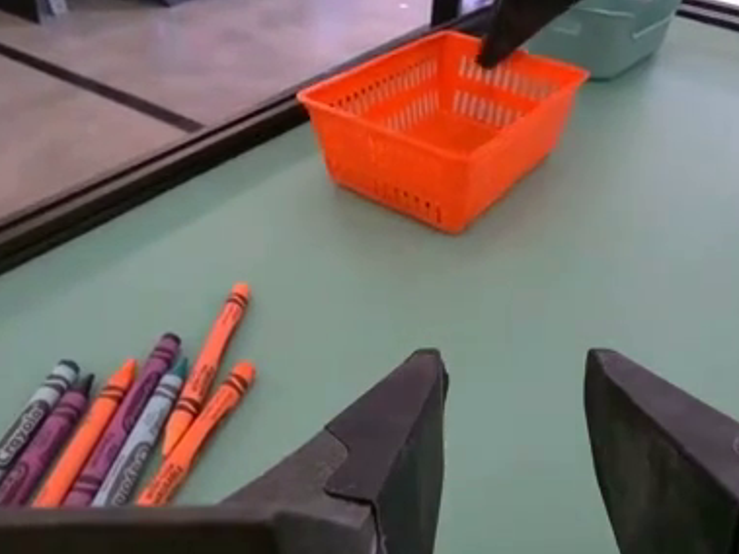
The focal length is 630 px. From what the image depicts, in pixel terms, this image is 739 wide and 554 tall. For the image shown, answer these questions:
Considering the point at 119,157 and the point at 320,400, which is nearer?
the point at 320,400

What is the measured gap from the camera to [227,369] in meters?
0.280

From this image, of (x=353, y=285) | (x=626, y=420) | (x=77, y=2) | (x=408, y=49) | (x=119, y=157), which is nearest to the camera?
(x=626, y=420)

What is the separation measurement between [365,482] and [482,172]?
0.967 feet

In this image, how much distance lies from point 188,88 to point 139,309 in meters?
2.327

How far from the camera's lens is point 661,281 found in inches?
12.72

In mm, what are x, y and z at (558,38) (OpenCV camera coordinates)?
(165, -208, 529)

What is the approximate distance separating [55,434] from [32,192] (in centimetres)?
186.7

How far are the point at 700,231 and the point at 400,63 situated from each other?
222 millimetres

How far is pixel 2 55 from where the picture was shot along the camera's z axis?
2693 millimetres

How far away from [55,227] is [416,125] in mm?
237

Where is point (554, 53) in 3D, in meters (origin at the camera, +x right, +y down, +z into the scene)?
(0.164, -0.198, 0.540)

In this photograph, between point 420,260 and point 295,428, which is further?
point 420,260

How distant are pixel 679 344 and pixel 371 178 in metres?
0.190

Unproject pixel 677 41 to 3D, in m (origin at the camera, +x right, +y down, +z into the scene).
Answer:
(0.321, -0.246, 0.617)

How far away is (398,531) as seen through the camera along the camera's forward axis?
0.225 ft

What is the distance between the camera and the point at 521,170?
0.389 metres

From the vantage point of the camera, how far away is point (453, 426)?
25.2 centimetres

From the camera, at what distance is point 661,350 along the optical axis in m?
0.284

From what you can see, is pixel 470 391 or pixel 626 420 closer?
pixel 626 420

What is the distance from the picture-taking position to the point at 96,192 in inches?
14.48

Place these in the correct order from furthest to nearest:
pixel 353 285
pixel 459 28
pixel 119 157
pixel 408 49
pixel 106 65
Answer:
pixel 106 65, pixel 119 157, pixel 459 28, pixel 408 49, pixel 353 285

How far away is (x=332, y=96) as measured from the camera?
1.270 feet
